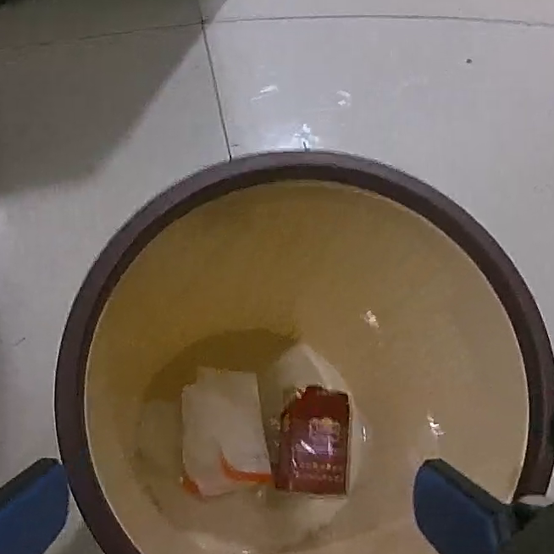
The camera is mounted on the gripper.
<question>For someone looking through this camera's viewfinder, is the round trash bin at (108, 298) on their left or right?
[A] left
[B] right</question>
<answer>A</answer>
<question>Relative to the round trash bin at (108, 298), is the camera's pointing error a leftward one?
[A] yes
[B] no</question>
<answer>B</answer>
